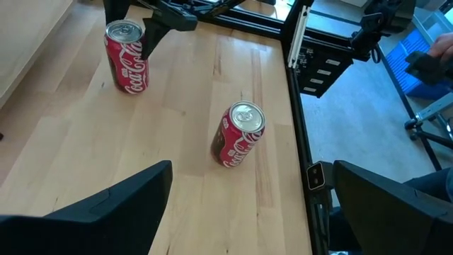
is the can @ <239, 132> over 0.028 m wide yes
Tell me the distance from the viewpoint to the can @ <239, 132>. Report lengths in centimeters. 32.3
